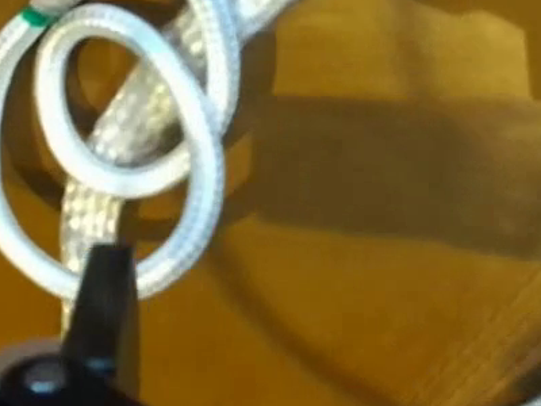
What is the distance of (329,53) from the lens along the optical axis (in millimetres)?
201

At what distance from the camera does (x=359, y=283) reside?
22.2 centimetres

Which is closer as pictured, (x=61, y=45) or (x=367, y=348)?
(x=61, y=45)

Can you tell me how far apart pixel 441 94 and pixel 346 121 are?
0.79 inches

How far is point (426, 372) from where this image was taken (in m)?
0.229

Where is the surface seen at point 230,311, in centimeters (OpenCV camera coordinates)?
(-0.9, 2.5, 22.9)

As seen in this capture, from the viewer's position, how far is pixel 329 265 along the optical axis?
221mm

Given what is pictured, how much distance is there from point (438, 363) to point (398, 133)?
5.6cm

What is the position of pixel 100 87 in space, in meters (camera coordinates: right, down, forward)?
(-0.036, -0.025, 0.210)

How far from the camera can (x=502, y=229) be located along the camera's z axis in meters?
0.211

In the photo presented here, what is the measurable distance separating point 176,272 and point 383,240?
0.045 meters

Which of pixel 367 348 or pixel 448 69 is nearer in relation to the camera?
pixel 448 69

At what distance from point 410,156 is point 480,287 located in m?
0.034

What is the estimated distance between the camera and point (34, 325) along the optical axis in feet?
0.789

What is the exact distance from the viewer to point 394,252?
8.56 inches

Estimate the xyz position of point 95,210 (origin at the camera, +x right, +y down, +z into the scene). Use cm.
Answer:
(-3.9, 0.2, 21.9)

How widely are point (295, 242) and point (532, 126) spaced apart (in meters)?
0.056

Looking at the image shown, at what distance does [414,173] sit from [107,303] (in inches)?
3.57

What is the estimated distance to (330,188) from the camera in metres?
0.213

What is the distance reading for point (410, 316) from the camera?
0.733 ft
